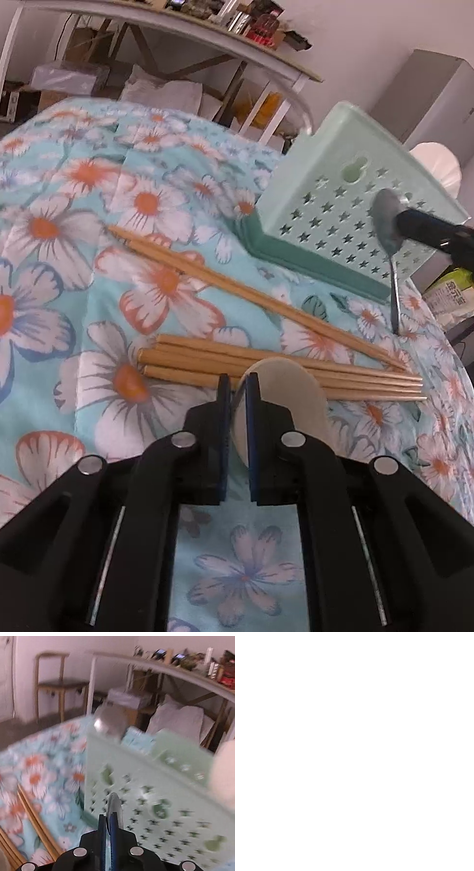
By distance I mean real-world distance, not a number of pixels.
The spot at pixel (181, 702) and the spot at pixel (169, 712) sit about 0.37 metres from each other.
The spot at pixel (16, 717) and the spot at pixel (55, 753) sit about 1.64 metres from each other.
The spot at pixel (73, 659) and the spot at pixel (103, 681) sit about 0.57 metres from each other.
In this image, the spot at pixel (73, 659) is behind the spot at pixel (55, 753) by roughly 1.28 metres.
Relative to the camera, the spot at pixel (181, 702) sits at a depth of 1.60 metres.
